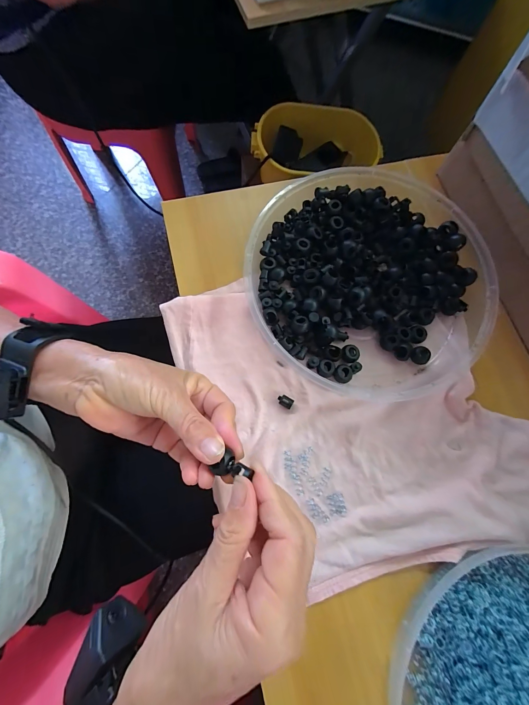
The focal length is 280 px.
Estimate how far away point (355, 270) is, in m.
0.26
